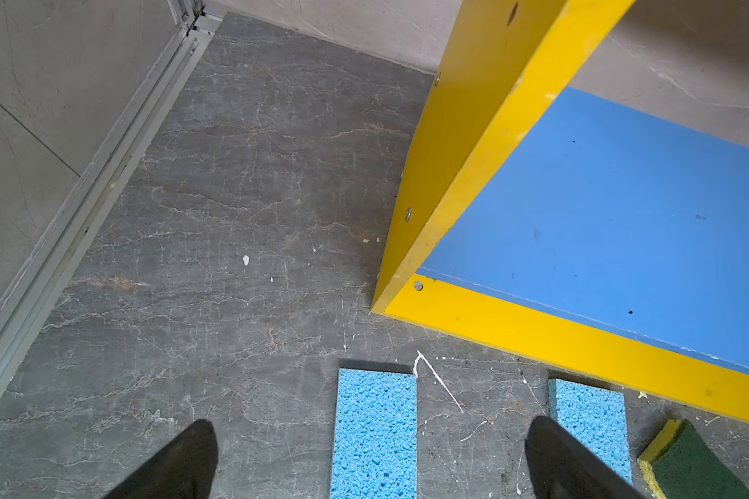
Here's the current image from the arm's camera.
If I'm the end effector, what's the offset to the blue sponge at column 372, row 490 from my fingertips? Answer: 0.1 centimetres right, 20.4 centimetres down, 10.2 centimetres forward
